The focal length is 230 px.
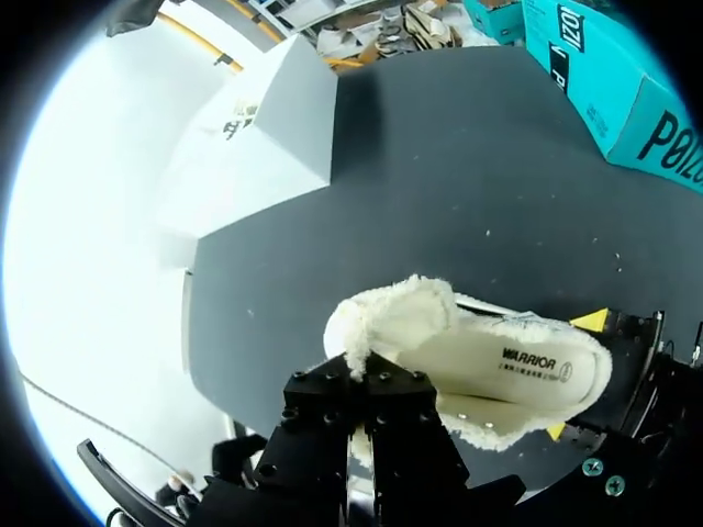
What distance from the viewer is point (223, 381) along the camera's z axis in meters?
0.338

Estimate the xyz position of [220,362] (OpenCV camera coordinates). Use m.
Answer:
(-0.261, 0.167, 0.346)

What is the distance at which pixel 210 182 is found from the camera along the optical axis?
250 mm

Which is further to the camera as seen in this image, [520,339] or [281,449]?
[520,339]

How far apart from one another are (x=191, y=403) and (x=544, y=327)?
1638mm

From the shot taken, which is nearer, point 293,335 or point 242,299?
point 293,335

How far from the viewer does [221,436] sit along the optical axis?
1112mm

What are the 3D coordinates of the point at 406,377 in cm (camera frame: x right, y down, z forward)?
(1.9, 4.5, 9.1)

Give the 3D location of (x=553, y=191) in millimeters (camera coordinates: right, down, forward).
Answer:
(199, -84, 170)

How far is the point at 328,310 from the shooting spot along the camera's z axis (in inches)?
10.23

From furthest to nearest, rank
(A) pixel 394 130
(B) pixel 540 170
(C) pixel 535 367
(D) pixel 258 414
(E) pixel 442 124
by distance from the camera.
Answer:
1. (D) pixel 258 414
2. (A) pixel 394 130
3. (E) pixel 442 124
4. (B) pixel 540 170
5. (C) pixel 535 367

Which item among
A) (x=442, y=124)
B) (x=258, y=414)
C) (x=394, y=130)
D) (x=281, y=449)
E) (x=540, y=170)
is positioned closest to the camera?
(x=281, y=449)

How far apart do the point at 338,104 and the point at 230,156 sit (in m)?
0.225

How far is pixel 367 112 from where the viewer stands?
0.961 ft

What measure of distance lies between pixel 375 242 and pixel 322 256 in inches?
2.72

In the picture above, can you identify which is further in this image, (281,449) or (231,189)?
(231,189)

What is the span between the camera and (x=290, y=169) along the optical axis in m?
0.251

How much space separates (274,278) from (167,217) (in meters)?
0.278

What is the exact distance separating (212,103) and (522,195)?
0.628 meters

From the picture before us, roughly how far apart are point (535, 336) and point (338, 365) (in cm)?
15.5

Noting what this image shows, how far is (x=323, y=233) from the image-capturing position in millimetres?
283

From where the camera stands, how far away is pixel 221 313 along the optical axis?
359 millimetres

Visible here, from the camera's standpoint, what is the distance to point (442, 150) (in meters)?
0.232
